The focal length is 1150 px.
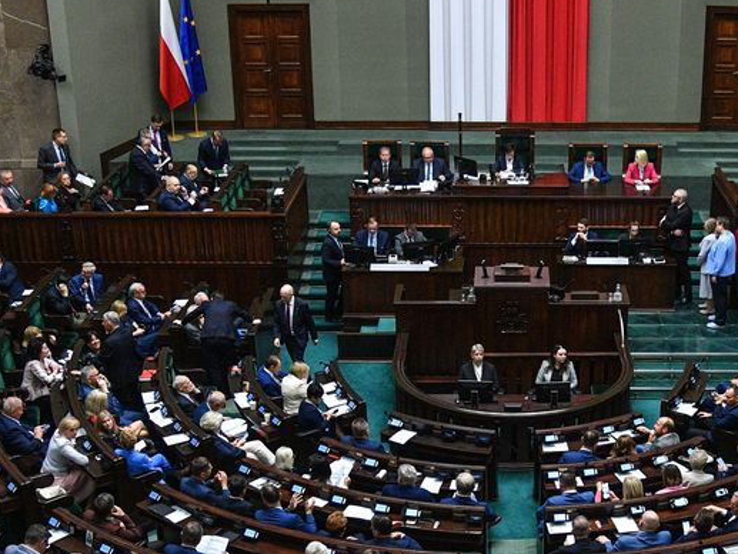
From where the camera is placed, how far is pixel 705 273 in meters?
14.6

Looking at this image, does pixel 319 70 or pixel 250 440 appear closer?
pixel 250 440

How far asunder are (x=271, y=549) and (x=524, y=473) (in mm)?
3640

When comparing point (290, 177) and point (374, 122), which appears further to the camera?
point (374, 122)

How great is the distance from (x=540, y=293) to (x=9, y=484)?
20.4 ft

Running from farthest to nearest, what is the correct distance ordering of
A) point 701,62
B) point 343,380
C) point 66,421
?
point 701,62 > point 343,380 > point 66,421

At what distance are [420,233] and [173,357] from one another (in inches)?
146

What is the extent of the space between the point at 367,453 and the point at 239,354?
3472mm

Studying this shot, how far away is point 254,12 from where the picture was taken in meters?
21.4

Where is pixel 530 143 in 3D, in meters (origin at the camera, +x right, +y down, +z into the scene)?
(2.48, -2.04, 17.56)

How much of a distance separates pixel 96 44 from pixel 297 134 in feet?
13.0

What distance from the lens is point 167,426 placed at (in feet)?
37.2

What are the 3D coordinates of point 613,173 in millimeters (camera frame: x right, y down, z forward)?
(4116, -1746, 19179)

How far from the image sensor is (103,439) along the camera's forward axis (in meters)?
10.7

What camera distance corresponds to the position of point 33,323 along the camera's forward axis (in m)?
14.0

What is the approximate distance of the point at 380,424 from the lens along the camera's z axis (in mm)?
13163

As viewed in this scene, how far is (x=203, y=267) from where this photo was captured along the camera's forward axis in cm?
1587

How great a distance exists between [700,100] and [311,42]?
7.19 m

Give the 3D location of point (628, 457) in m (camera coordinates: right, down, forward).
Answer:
(2.40, 1.67, 10.43)

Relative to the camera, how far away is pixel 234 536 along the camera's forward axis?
30.5ft

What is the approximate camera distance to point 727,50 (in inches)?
812

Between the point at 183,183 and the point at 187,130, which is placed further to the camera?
the point at 187,130

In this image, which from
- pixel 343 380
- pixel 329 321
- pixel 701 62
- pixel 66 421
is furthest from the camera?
pixel 701 62
